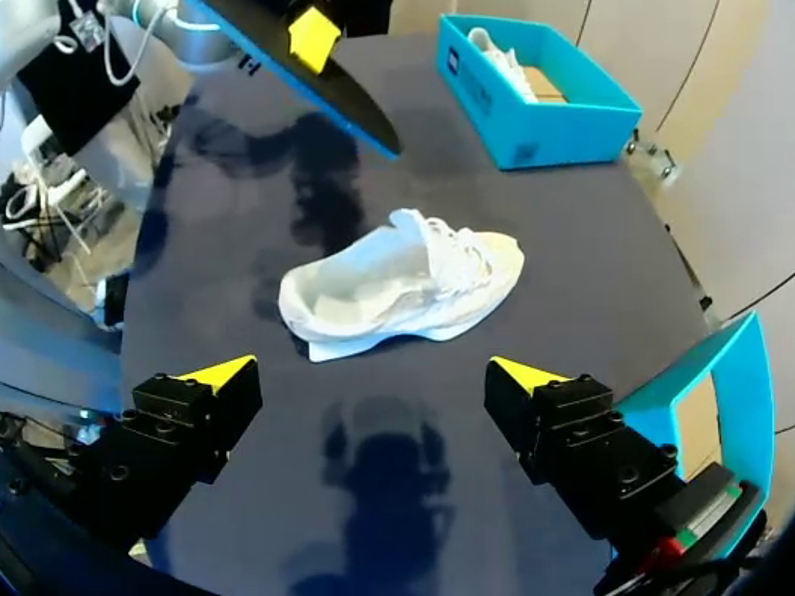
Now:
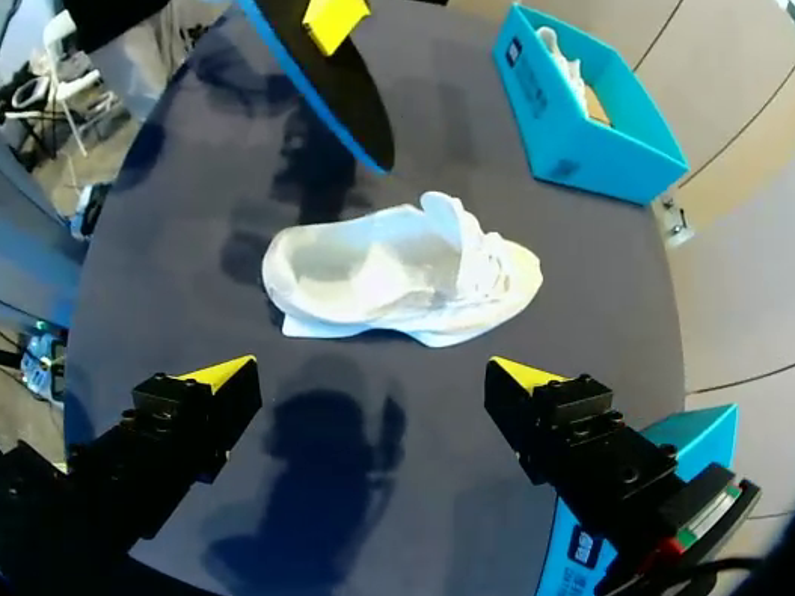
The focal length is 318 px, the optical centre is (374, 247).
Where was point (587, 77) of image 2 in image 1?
[529, 61]
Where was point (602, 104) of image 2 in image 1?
[551, 80]
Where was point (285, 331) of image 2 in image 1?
[312, 358]
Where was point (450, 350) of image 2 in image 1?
[459, 340]
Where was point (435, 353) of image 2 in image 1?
[446, 347]
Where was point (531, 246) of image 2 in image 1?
[505, 230]
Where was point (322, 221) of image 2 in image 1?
[319, 257]
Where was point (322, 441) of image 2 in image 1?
[365, 446]
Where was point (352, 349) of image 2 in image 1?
[374, 361]
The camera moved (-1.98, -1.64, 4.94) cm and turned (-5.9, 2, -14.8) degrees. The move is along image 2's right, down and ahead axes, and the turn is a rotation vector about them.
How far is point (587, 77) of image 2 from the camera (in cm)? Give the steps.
Same point in image 1: (529, 61)
Lens distortion: too large to triangulate
Depth ≈ 57.4 cm
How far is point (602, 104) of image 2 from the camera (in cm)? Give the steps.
Same point in image 1: (551, 80)
Lens distortion: too large to triangulate
Depth ≈ 56.3 cm
